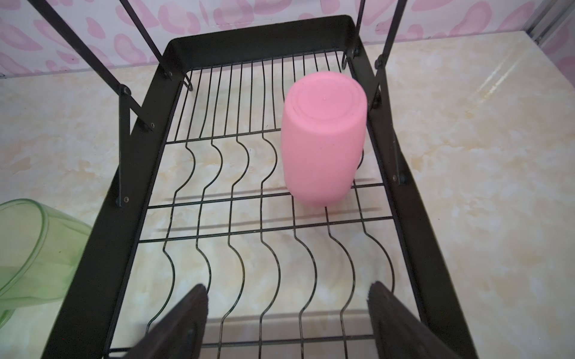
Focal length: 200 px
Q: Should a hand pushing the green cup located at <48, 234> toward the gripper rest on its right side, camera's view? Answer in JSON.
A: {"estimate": "no"}
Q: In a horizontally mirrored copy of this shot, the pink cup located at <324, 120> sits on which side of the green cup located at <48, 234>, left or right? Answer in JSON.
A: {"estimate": "left"}
